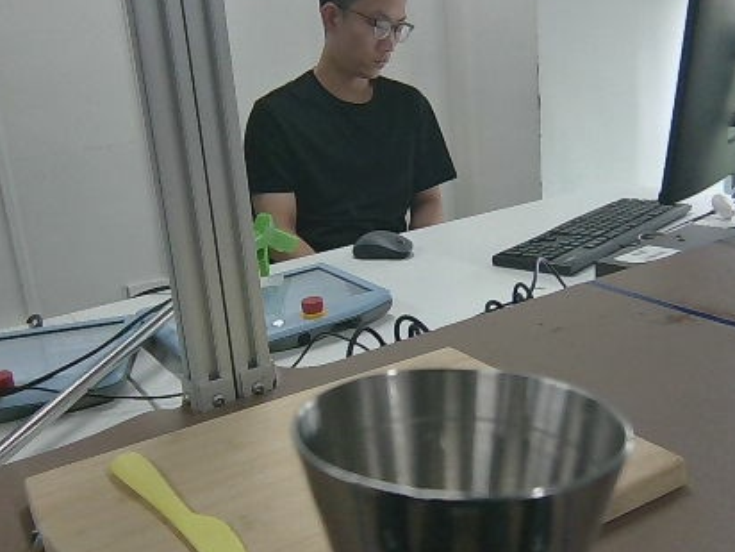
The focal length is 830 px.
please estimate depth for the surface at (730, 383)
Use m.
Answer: 0.603 m.
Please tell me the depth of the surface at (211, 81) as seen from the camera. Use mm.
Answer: 583 mm.
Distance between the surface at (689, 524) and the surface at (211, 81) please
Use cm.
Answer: 41.5 cm.
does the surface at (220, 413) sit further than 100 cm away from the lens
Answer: No.
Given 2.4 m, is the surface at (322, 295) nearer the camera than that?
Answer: Yes.
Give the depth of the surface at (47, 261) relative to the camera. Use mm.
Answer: 2426 mm.
